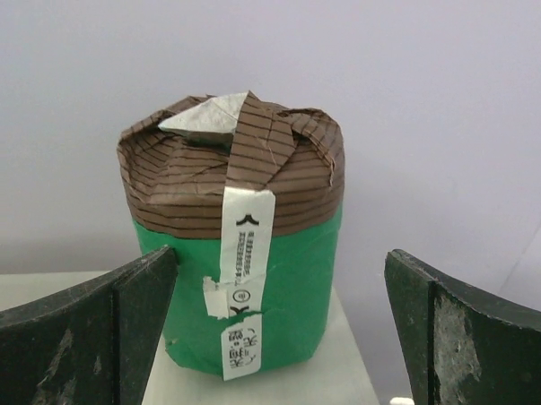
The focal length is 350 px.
Question: Can you see the capped green roll?
Answer: yes

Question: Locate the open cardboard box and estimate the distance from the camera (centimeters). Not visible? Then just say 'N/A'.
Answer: N/A

